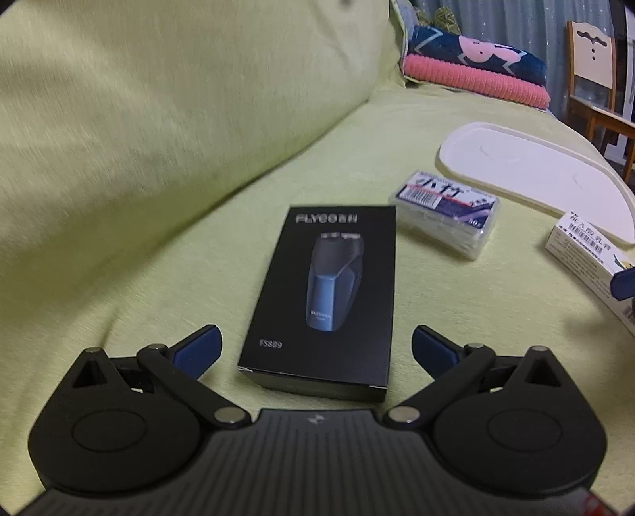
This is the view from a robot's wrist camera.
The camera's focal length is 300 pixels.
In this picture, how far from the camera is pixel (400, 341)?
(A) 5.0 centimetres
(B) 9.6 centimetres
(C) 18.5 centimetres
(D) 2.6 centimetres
(C) 18.5 centimetres
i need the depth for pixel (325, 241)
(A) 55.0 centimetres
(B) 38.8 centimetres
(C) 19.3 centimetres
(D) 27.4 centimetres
(C) 19.3 centimetres
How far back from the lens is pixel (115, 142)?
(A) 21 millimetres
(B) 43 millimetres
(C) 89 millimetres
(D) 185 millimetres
(D) 185 millimetres
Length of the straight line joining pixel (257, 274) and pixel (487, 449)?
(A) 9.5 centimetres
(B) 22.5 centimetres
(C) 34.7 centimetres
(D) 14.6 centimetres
(B) 22.5 centimetres
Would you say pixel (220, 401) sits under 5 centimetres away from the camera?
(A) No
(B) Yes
(A) No
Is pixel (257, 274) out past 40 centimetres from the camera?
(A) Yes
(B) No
(B) No
